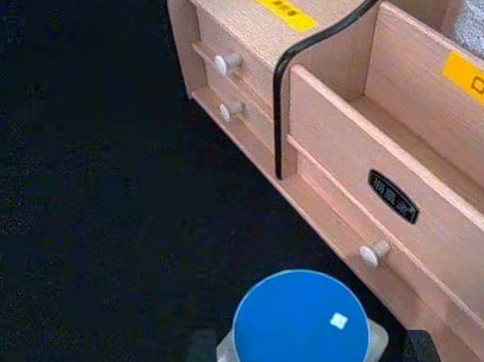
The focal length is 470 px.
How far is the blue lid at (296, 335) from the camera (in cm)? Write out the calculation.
Real span ≈ 5.2 cm
Opposite edges: (234, 335), (367, 335)
Span in the image = 367 − 234 = 133 px
Distance from the camera = focal length × real span ÷ span in the image = 470 × 5.2 ÷ 133 = 18.4 cm
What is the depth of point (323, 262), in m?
0.27
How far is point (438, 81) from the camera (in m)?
0.23
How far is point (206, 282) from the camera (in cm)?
25.7
